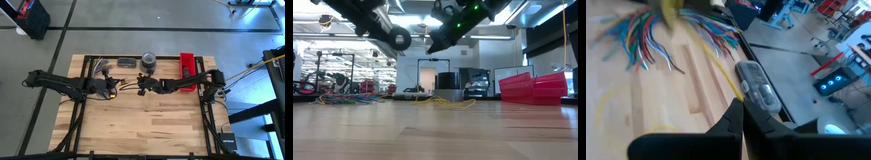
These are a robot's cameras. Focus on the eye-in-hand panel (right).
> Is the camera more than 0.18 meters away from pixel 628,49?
Yes
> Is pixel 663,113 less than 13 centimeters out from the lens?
No
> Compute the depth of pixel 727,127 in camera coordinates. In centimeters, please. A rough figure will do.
6 centimeters.
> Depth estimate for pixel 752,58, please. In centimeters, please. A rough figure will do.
44 centimeters or so.
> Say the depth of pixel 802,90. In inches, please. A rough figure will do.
Approximately 86 inches.
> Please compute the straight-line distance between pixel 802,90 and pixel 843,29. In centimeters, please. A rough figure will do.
About 253 centimeters.
